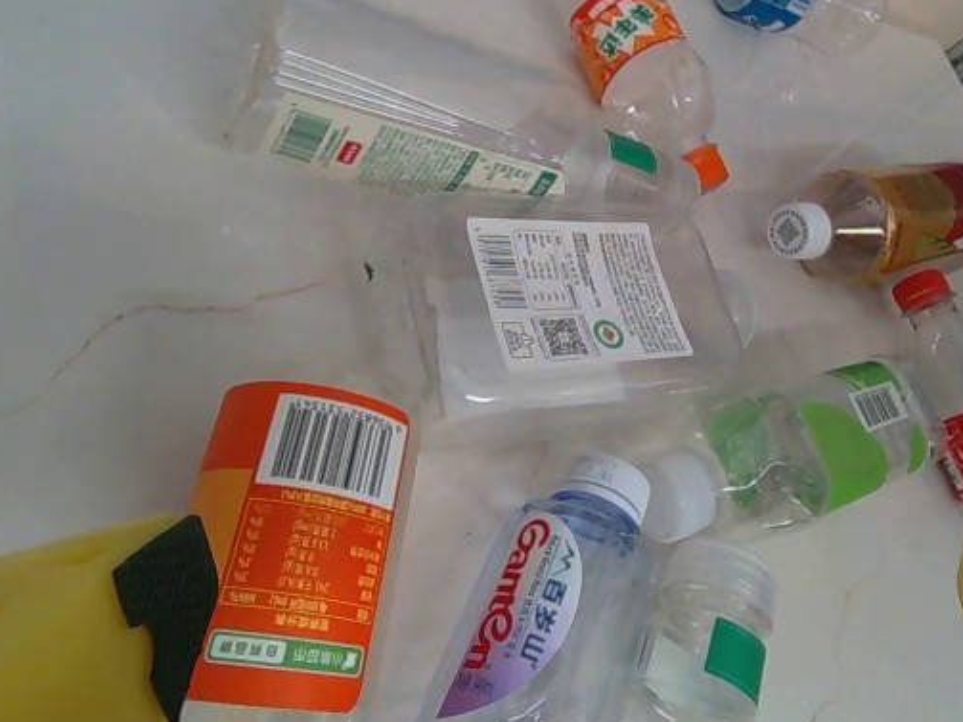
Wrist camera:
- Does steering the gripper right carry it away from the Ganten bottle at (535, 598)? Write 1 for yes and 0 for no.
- 1
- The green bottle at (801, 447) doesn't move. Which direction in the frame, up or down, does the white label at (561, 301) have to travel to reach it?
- down
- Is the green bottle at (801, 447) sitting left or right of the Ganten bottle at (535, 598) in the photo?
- right
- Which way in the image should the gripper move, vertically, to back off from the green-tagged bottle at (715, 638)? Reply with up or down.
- up
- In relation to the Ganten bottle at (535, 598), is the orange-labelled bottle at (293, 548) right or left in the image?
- left
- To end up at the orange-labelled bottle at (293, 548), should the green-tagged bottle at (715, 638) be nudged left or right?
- left
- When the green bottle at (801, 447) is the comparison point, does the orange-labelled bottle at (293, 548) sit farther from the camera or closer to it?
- closer
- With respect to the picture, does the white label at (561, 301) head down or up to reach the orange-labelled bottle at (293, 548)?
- down
